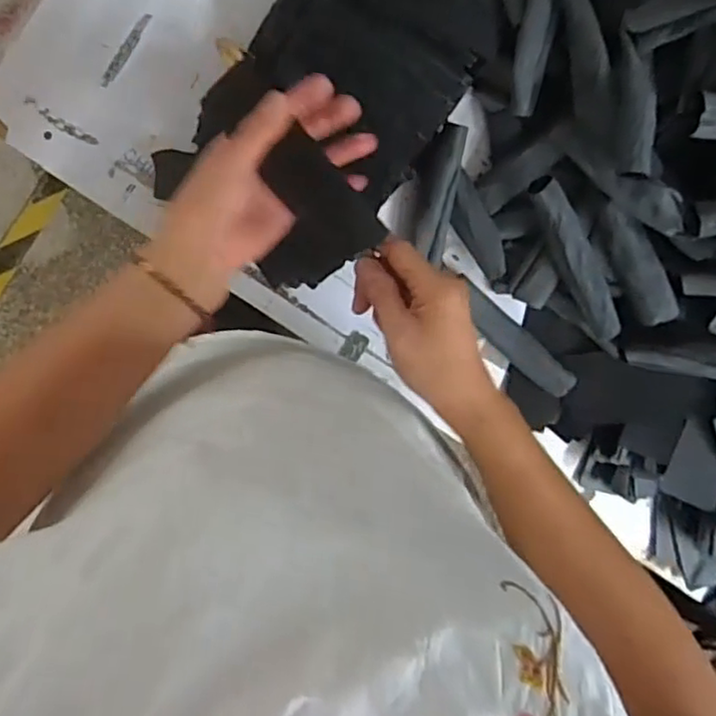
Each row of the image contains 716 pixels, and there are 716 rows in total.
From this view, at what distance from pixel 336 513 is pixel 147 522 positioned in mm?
74

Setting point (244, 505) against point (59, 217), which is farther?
point (59, 217)

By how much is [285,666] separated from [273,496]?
6.1cm

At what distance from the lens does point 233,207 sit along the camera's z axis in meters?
0.414

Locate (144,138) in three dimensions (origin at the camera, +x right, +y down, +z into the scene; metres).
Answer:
(-0.208, -0.213, 0.579)

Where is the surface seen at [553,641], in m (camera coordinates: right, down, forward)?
(0.069, 0.099, 0.268)

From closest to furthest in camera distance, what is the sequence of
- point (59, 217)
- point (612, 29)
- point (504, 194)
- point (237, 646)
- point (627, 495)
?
point (237, 646)
point (612, 29)
point (504, 194)
point (627, 495)
point (59, 217)

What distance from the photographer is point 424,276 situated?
0.433 meters

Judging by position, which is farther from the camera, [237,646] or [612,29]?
[612,29]

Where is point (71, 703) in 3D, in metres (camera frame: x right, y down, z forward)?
(-0.082, 0.095, 0.194)

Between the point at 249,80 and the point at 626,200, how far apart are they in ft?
1.153

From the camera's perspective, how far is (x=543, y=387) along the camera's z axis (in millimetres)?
692

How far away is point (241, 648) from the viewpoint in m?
0.217

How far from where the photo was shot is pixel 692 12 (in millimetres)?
485

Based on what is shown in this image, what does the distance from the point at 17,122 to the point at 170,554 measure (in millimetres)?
507

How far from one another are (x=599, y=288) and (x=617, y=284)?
3.2 cm

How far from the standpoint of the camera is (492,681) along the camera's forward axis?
0.246m

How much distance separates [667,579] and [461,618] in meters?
0.615

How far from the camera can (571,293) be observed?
621 mm

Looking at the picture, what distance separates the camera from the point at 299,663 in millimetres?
221

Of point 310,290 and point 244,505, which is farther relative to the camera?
point 310,290

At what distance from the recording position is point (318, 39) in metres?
0.522

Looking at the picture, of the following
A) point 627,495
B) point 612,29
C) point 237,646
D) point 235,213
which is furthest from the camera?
point 627,495
